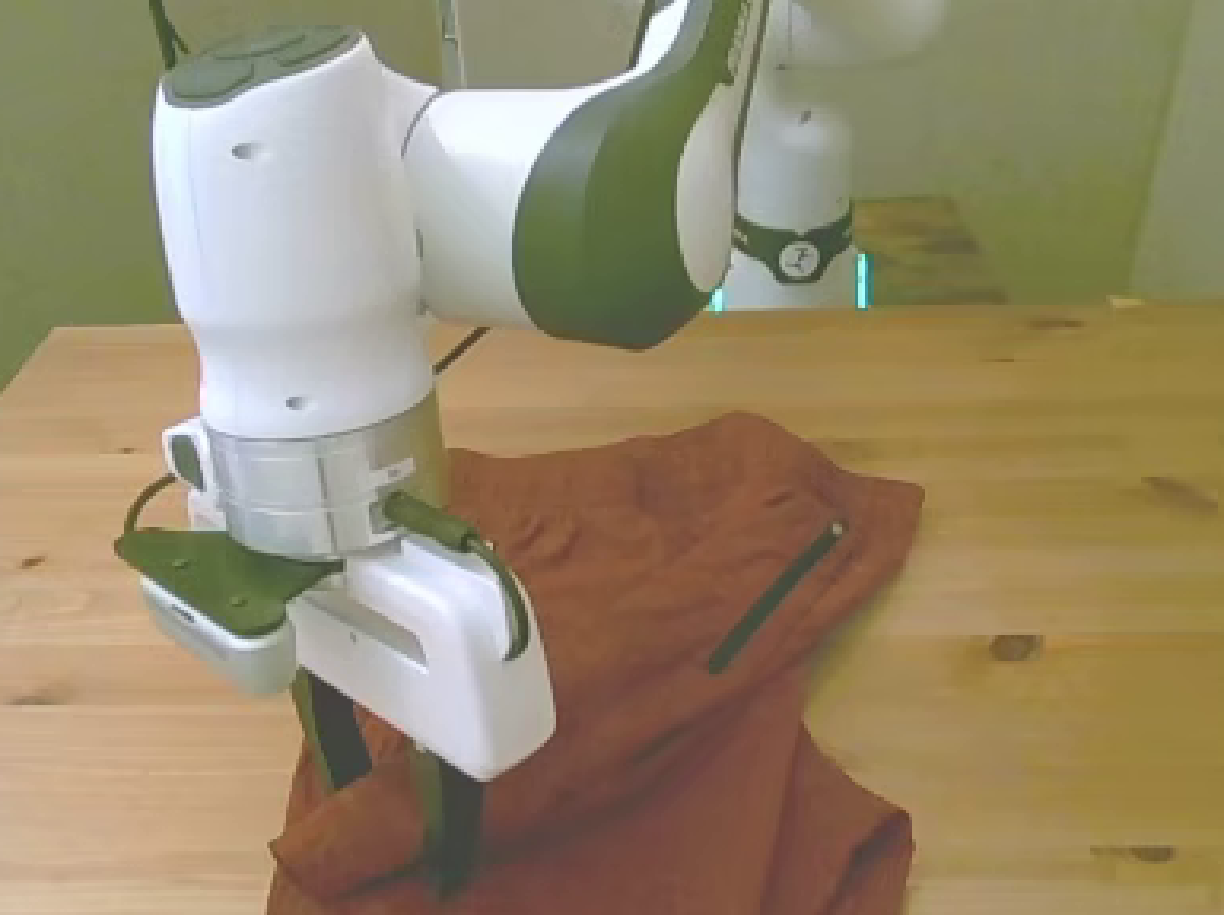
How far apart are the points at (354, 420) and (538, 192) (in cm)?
10.4
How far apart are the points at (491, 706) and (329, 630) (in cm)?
9.3
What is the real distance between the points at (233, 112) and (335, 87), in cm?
3.4
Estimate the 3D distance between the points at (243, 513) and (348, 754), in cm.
16.8
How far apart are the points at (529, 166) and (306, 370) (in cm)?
10.8
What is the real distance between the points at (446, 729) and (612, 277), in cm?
17.1
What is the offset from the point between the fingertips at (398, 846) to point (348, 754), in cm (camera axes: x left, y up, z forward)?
2.5, 3.8, 1.2
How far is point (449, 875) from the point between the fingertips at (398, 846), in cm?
4.7
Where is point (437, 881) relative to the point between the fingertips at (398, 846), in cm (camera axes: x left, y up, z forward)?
-2.3, 0.1, -4.3
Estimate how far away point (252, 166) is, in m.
0.401
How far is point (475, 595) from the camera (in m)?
0.433
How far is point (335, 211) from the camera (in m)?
0.413
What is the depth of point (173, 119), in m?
0.409
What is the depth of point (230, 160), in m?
0.401
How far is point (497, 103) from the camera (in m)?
0.478
